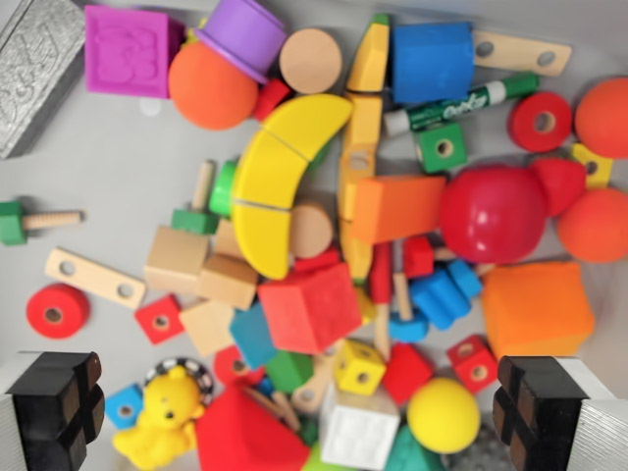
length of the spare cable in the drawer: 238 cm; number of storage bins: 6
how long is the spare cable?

238 cm

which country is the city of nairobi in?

nairobi is in kenya.

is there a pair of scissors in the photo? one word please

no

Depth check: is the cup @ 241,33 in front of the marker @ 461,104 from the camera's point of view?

Yes

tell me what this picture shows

a messy spread of colorful toy blocks, balls and wooden construction pieces on a pale surface, with dark gripper fingers at the lower edges.

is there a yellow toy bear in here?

yes, there's a yellow bear toy near the bottom left.

